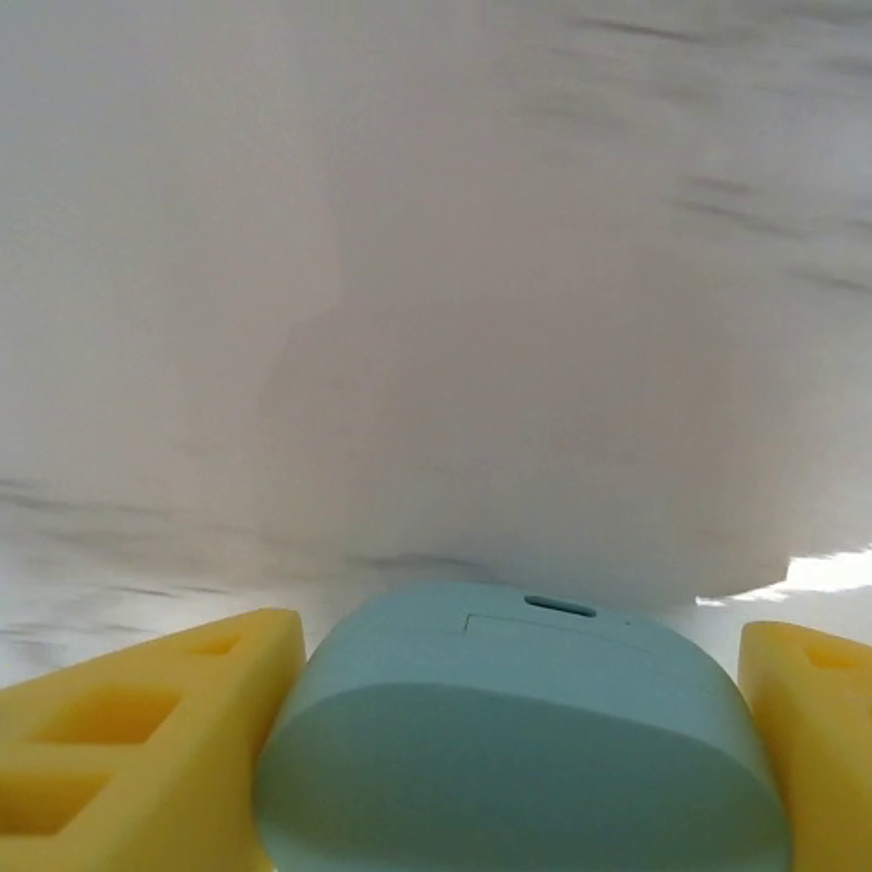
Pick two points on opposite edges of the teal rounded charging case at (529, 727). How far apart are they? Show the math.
Actual span ≈ 4.8 cm
Edges: (275, 727), (753, 727)
Apparent span = 753 - 275 = 478 px
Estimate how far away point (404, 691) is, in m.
0.065
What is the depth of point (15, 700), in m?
0.065
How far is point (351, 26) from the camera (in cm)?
7.4
